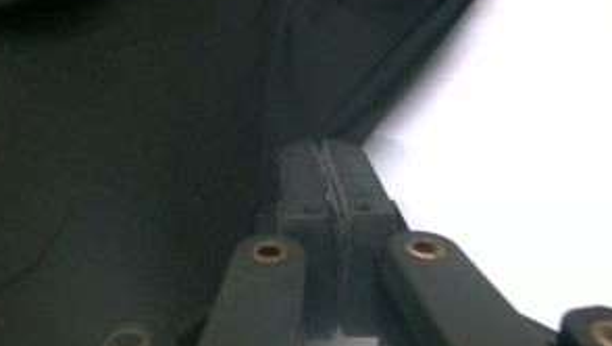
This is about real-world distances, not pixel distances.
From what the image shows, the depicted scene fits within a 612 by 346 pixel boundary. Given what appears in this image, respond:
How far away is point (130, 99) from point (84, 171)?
3.2 centimetres

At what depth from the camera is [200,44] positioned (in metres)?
0.165

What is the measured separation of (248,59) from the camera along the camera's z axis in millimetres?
158

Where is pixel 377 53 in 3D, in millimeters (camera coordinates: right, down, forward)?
(22, -38, 143)

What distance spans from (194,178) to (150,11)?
79mm

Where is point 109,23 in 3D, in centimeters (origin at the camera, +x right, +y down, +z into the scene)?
(-7.9, -6.0, 17.4)

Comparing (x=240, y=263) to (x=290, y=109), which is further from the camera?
(x=290, y=109)

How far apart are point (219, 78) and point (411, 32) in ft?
0.219

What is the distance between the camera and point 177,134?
150 mm

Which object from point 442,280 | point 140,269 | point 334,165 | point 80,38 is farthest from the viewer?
point 80,38

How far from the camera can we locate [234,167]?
0.138 meters

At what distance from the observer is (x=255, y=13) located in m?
0.164

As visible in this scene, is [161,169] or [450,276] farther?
[161,169]

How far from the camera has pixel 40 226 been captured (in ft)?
0.442

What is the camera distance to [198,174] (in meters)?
0.140

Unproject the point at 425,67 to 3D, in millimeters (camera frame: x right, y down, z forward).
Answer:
(37, -33, 142)

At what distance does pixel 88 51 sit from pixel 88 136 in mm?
39

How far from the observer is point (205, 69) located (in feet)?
0.528

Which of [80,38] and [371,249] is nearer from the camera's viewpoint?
[371,249]

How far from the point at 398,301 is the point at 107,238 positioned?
0.095 m

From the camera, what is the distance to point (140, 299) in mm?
120

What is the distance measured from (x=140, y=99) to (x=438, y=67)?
4.05 inches

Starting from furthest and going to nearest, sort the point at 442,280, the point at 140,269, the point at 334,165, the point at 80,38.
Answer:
the point at 80,38 > the point at 140,269 > the point at 334,165 > the point at 442,280
